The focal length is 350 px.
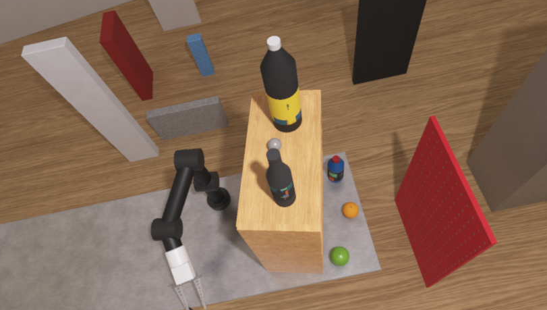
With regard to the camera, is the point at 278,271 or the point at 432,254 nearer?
the point at 278,271

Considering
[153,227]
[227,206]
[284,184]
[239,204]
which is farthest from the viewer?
[227,206]

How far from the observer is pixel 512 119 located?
1.774m

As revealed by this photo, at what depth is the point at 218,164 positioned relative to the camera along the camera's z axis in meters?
2.573

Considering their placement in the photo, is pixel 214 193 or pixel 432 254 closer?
pixel 214 193

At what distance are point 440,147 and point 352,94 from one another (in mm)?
1362

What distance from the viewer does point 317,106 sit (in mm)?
1067

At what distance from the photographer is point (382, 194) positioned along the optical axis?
229.7 cm

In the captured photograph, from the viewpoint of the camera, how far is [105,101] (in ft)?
6.858

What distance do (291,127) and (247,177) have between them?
0.189 metres

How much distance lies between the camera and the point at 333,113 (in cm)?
265.4

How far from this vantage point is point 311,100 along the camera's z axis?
1.081m

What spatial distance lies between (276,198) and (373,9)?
68.44 inches

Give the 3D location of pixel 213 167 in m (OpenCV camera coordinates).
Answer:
(-0.435, 0.093, 2.566)

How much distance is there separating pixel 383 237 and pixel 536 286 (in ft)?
2.713

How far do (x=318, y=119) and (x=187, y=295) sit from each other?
865 millimetres

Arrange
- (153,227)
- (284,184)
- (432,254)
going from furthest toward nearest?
(432,254) → (153,227) → (284,184)

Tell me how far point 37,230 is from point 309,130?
1366 millimetres

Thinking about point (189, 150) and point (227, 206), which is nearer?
point (189, 150)

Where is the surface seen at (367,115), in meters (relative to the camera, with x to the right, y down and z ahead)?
(0.697, -0.289, 2.604)

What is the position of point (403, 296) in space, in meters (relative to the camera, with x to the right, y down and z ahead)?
(0.733, 0.798, 1.988)

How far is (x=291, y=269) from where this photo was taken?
131.5 centimetres

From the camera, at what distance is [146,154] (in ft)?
8.629
